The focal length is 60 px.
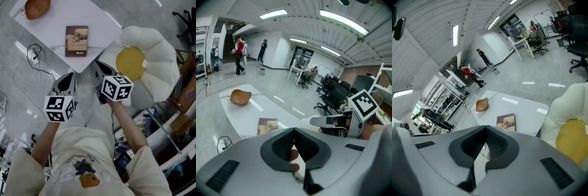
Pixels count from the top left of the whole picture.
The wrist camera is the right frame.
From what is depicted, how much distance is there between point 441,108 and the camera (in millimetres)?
3077

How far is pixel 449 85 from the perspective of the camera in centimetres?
316.6

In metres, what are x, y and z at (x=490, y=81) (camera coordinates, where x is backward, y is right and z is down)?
(-2.690, 0.049, -0.790)

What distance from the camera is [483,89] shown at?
2.614 m

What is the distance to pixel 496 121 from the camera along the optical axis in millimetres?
501

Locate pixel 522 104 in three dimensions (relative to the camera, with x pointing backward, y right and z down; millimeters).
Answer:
(-481, 287, 53)

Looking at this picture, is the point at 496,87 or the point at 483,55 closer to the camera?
the point at 496,87

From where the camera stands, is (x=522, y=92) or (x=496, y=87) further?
(x=496, y=87)

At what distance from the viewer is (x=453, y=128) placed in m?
2.132

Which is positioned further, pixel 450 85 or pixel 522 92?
pixel 450 85

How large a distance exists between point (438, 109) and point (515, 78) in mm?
4552

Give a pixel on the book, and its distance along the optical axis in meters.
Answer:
(506,122), 0.432 meters

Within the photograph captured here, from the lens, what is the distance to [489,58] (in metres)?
4.083

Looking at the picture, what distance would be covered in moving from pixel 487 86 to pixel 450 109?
115.25 inches

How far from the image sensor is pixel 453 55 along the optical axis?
116.10 inches

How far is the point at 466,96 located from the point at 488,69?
2.653 meters

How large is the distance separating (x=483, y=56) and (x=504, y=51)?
168.3 centimetres

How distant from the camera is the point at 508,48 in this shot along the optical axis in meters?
3.711
